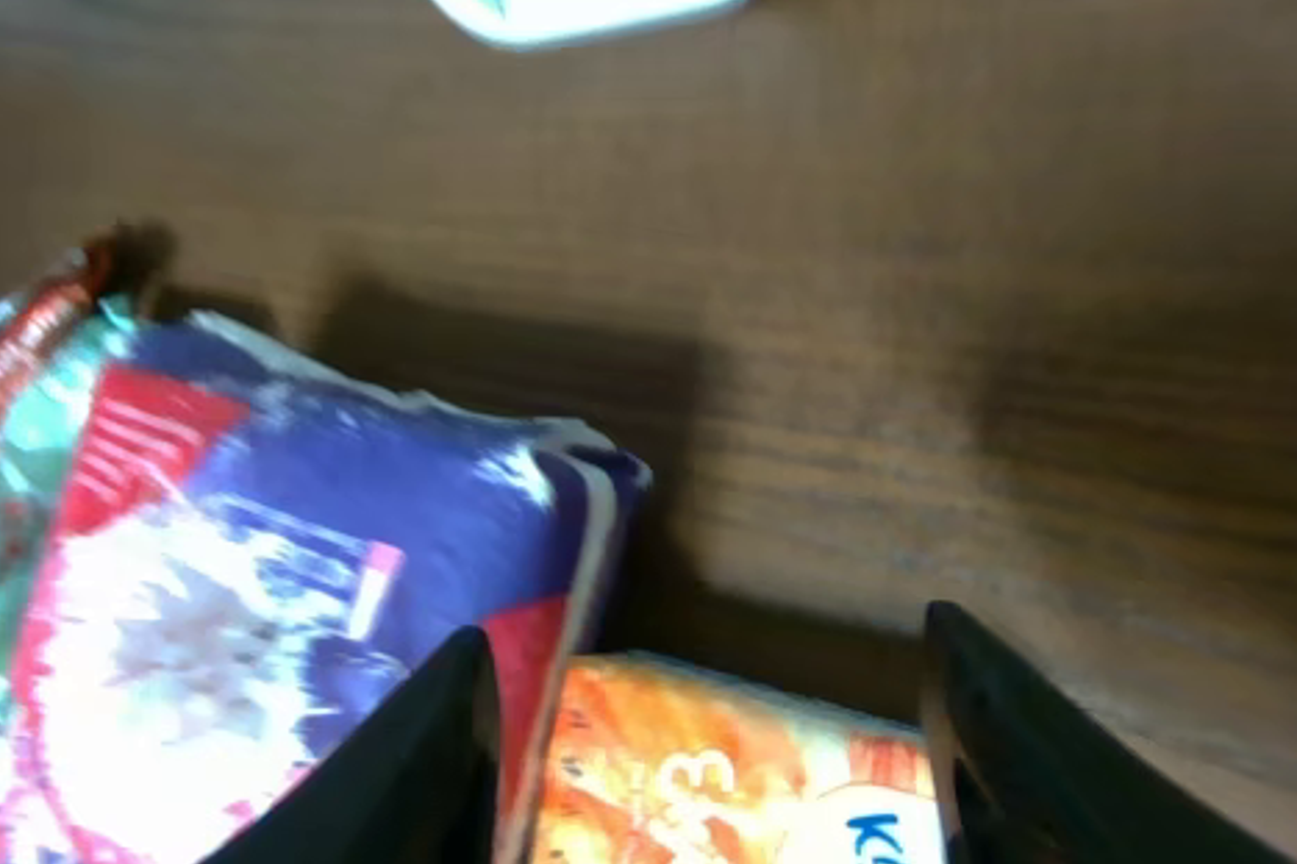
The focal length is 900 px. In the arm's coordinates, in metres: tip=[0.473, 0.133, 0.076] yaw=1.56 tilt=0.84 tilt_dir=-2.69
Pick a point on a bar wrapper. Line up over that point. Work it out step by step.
Bar wrapper: pixel (715, 773)
Where the gripper would land: (887, 677)
Gap right in the picture ≈ -0.020 m
Gap up in the picture ≈ -0.014 m
Picture right, in the arm's axes = (cos(yaw), sin(yaw)) = (cos(1.56), sin(1.56)) = (0.011, 1.000)
Picture up, in the arm's axes = (-sin(yaw), cos(yaw)) = (-1.000, 0.011)
Move = gap right × picture right + gap up × picture up = -0.020 × (0.011, 1.000) + (-0.014) × (-1.000, 0.011) = (0.014, -0.020) m
New position = tip + move = (0.473, 0.133) + (0.014, -0.020) = (0.487, 0.113) m
Length of the move = √(0.014² + (-0.020)²) = 0.024 m
Lined up before moving (within 0.02 m)? 0.024 ≥ 0.02, so no
